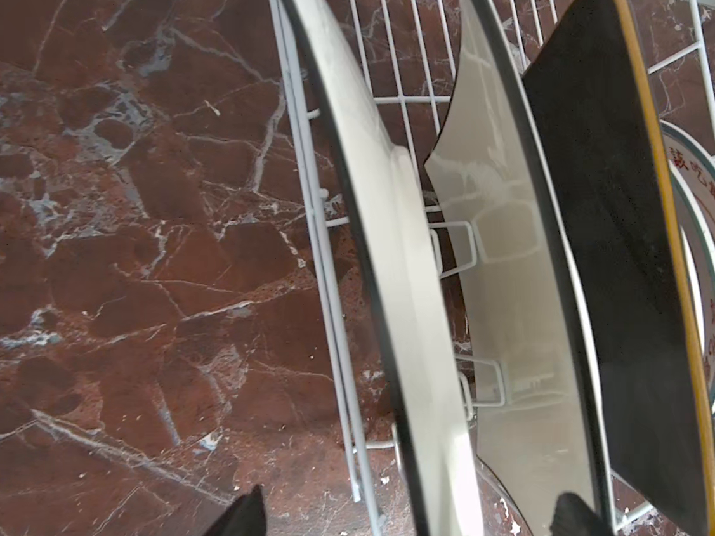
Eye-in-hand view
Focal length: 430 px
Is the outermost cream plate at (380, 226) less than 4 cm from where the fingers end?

No

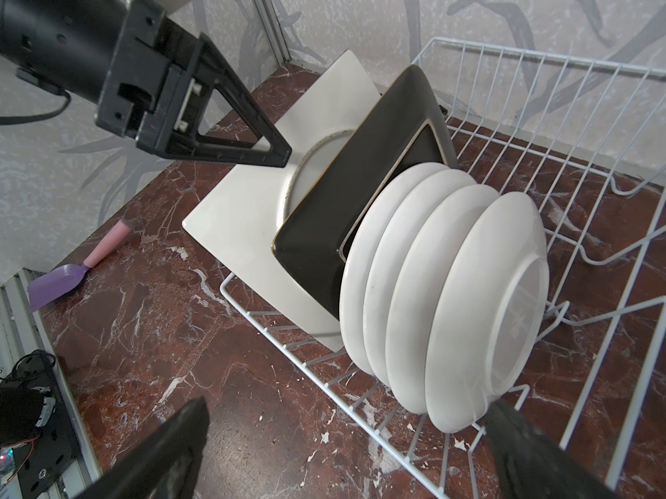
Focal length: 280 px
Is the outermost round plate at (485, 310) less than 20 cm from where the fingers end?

Yes

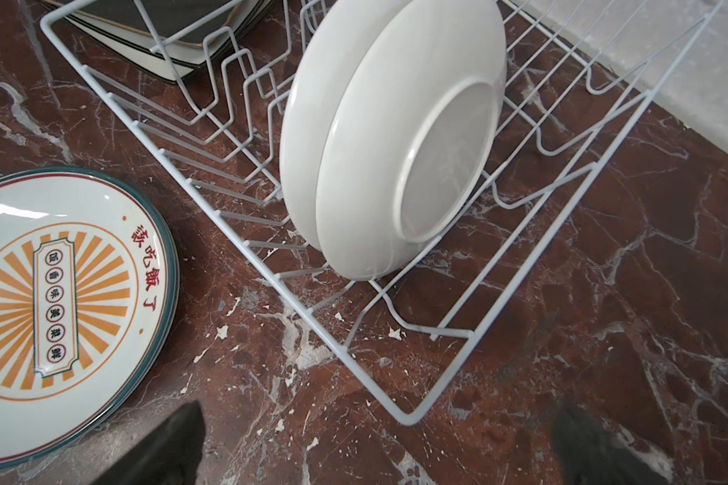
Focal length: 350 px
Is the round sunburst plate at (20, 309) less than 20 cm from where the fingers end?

No

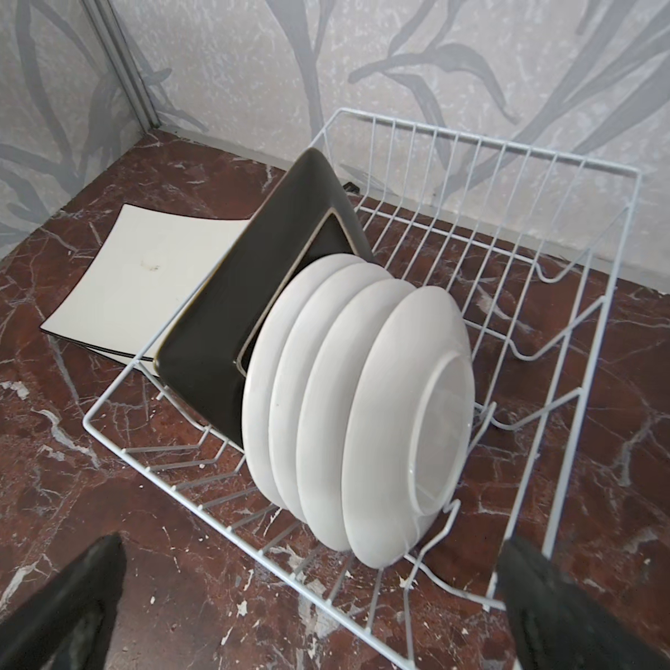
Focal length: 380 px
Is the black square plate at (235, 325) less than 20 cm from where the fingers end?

Yes

